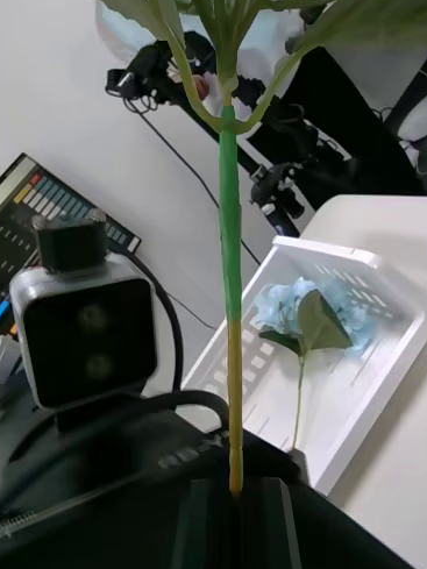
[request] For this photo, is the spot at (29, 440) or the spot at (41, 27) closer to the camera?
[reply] the spot at (29, 440)
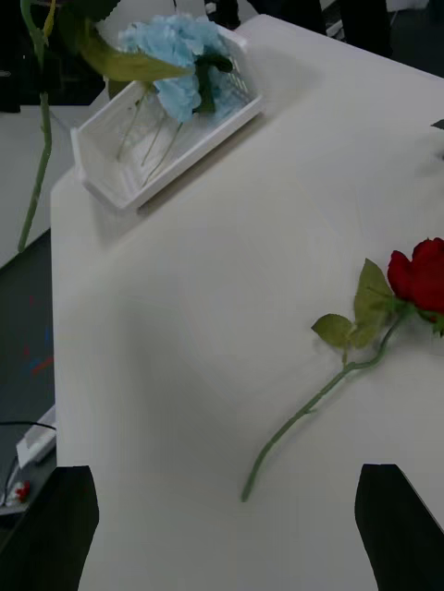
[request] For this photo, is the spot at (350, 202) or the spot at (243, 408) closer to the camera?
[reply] the spot at (243, 408)
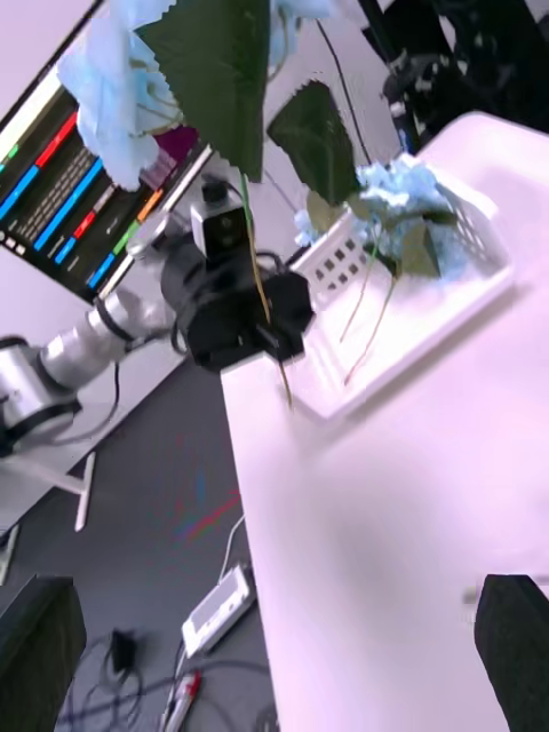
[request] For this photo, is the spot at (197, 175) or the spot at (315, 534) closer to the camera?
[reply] the spot at (315, 534)
